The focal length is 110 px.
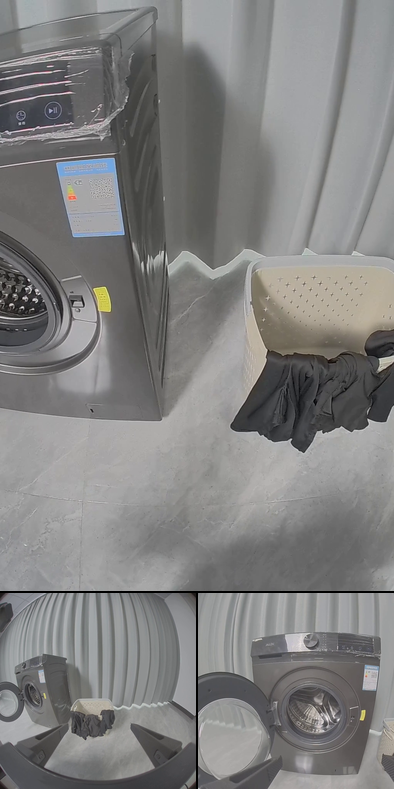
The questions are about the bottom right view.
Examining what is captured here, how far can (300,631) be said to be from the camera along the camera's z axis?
0.922m

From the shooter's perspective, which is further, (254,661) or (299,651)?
(254,661)

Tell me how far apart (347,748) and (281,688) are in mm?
462

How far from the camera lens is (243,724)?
129.0 cm

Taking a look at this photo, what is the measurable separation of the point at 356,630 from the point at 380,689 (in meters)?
0.627

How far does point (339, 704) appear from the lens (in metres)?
0.440

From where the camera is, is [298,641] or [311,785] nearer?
[298,641]

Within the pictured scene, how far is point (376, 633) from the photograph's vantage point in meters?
0.733

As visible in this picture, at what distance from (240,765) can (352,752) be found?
34.42 inches

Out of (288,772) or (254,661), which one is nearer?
(254,661)

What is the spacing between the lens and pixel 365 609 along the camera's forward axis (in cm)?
72.1

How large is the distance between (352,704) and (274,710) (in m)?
0.389

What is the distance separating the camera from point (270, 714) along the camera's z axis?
1.664 feet

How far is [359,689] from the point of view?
1.298ft

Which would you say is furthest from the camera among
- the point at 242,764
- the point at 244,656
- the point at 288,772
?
the point at 244,656

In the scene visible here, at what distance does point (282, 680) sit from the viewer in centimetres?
50.9

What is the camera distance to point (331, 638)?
39.4 cm

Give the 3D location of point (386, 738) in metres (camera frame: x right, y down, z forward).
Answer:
(0.580, 0.307, 0.475)

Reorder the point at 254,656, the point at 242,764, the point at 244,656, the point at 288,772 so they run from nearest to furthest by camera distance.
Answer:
the point at 254,656, the point at 288,772, the point at 242,764, the point at 244,656

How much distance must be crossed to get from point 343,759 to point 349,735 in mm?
176

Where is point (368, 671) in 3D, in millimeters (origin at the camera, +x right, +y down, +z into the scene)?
(293, -90, 368)

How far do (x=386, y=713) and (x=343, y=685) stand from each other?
847 mm

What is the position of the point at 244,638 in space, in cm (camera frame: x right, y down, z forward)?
(-56.2, -55.0, 107.7)
